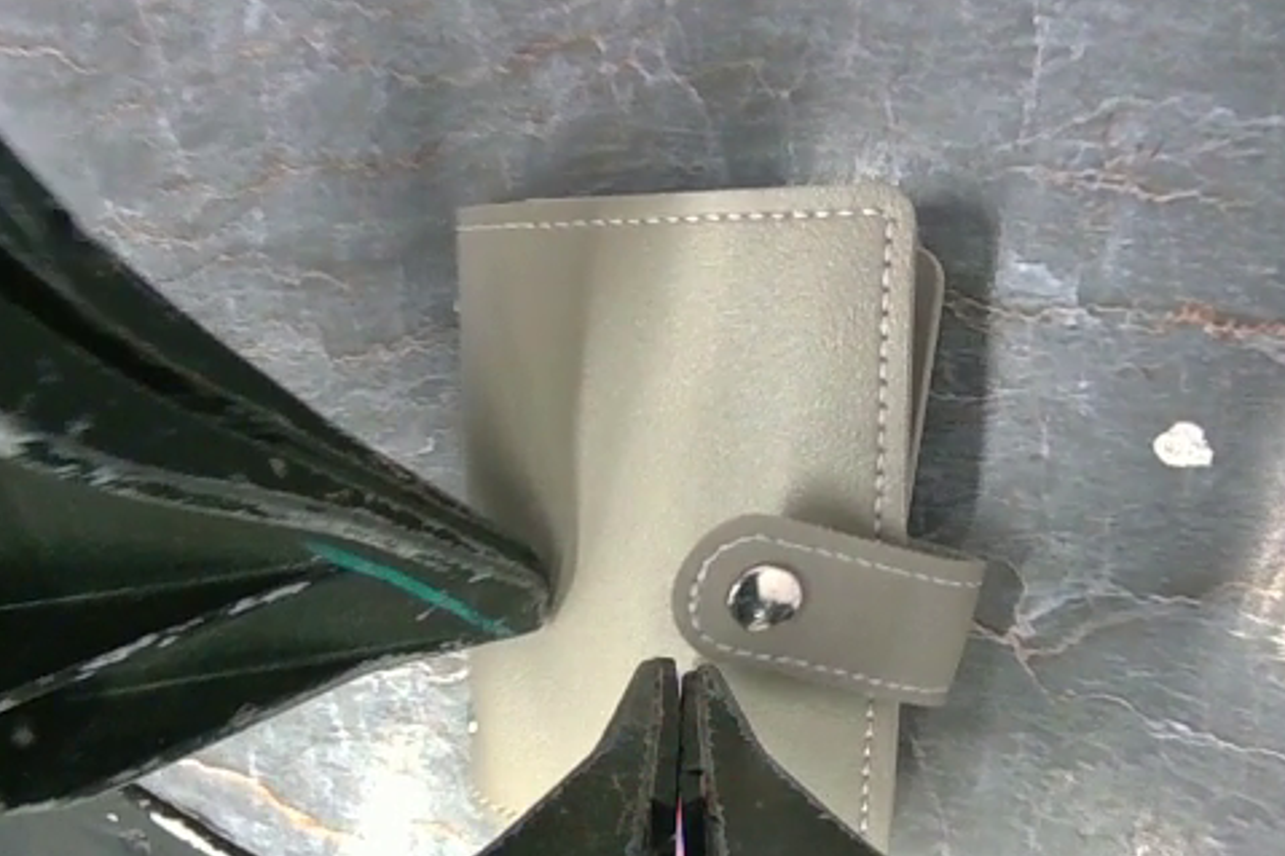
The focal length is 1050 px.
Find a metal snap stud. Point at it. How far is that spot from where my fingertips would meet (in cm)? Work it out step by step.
Where the fingertips would meet: pixel (677, 689), depth ≈ 14.9 cm
Metal snap stud: pixel (765, 594), depth ≈ 14.9 cm
Ahead = object depth - fingertip depth = 14.9 - 14.9 = 0.0 cm
Right of the fingertips ≈ 1.2 cm
Down from the fingertips ≈ -1.3 cm
Distance = √(ahead² + right² + down²) = √(0.0² + 1.2² + (-1.3)²) = 1.8 cm
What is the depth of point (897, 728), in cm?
15.8
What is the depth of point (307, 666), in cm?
15.8
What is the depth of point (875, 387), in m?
0.140
